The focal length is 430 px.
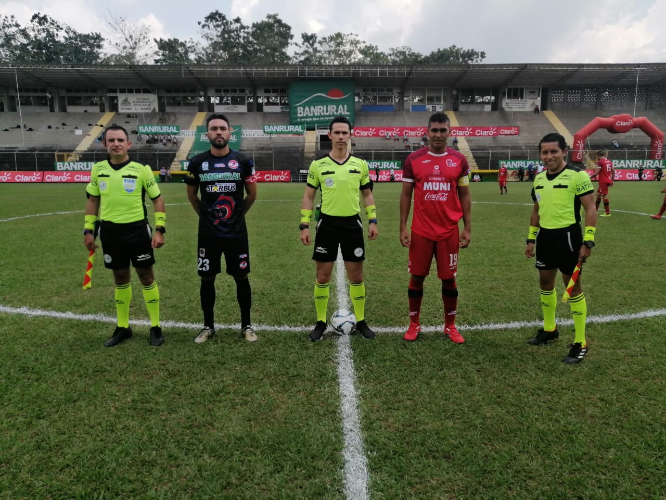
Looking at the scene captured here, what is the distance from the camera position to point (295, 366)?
4020 mm

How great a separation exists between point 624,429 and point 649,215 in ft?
43.5

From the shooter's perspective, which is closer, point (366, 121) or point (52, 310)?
point (52, 310)

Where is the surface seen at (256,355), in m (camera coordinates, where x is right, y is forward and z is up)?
(-0.75, 4.25, -1.04)

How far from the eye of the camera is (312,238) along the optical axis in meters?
10.6

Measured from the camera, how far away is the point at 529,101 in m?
49.2

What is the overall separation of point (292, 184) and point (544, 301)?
97.0 feet

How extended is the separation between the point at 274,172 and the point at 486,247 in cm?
2921

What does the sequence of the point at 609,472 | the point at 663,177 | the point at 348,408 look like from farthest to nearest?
the point at 663,177
the point at 348,408
the point at 609,472

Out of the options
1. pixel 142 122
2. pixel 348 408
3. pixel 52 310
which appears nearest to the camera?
pixel 348 408

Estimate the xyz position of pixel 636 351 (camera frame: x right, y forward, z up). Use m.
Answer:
(2.97, 4.22, -0.99)

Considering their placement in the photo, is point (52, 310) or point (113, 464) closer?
point (113, 464)

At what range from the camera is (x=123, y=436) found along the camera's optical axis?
3.00 meters

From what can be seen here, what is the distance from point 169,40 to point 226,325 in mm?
76481

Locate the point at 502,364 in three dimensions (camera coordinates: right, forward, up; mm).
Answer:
(1587, 4043, -1075)

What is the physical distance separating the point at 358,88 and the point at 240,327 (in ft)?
159

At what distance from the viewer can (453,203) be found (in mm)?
4477

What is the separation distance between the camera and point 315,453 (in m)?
2.83

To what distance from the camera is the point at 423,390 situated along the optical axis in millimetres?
3566

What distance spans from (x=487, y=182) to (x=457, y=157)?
33219 mm

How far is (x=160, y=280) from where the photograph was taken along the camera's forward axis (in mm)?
6895

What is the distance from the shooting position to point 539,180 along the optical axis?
176 inches
